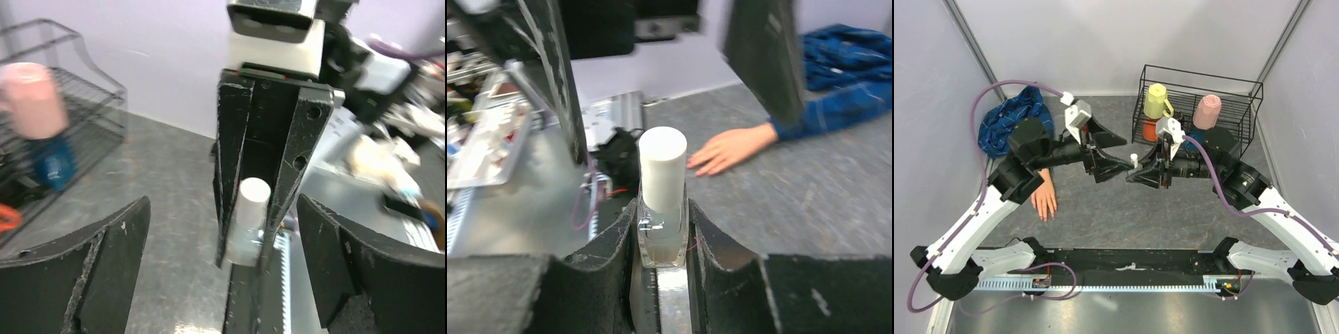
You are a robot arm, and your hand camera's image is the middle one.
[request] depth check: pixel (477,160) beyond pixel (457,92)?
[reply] no
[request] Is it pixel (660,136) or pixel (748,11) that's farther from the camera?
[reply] pixel (748,11)
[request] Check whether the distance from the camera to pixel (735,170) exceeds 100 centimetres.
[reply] no
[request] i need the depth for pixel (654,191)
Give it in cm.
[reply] 9.5 centimetres
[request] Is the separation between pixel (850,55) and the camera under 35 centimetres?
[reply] no
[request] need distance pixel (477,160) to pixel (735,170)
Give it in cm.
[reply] 66.6 centimetres
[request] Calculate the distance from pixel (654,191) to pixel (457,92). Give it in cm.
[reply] 142.5 centimetres
